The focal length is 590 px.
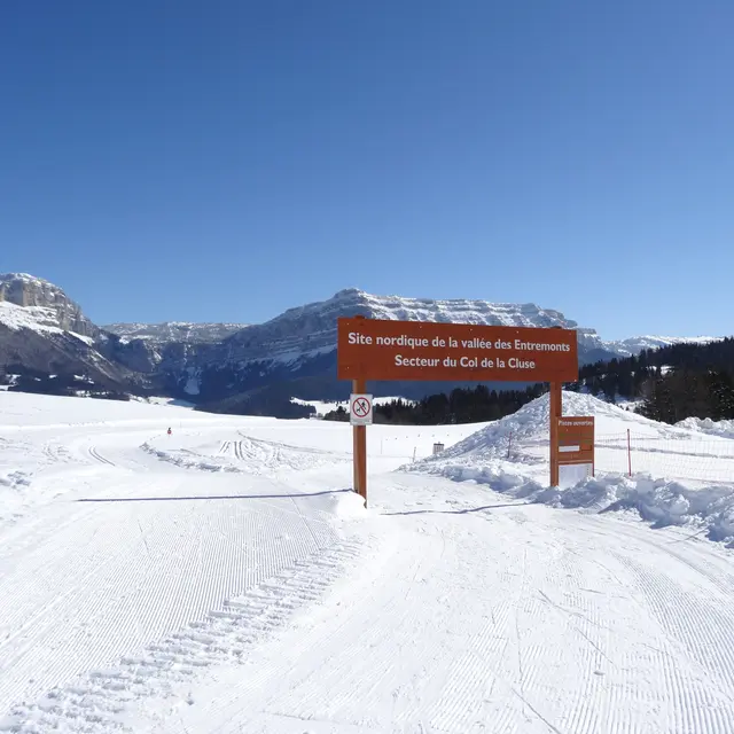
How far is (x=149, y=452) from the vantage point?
30.2 meters

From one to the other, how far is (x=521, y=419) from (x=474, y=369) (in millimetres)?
14294

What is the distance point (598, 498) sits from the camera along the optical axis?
477 inches

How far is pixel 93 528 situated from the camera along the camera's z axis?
8359 millimetres

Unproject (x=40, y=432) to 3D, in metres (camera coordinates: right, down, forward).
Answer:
(-23.60, 4.77, 42.41)

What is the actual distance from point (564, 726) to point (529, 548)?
4.90 meters

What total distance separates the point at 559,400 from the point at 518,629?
10.2 metres

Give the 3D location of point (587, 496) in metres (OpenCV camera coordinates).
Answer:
(4.66, 2.72, 12.38)

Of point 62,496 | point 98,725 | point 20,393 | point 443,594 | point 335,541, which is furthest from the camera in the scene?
point 20,393

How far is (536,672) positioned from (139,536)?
5.73 meters

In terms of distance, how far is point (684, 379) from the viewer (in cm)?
6506

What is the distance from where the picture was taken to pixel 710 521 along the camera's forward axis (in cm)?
952

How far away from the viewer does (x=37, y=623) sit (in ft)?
16.9

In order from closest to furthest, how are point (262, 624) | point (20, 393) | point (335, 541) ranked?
point (262, 624) → point (335, 541) → point (20, 393)

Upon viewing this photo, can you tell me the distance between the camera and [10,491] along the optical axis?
991cm

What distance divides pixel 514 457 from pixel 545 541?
11720 mm

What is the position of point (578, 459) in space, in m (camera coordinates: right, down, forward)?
(5.21, 2.27, 14.44)

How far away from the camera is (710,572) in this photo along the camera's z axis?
7.23 metres

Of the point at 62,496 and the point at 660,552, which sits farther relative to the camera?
the point at 62,496

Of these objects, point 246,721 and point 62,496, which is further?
point 62,496

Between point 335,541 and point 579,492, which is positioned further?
point 579,492

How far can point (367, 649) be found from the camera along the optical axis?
4809 millimetres

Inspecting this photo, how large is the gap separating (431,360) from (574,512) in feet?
14.8
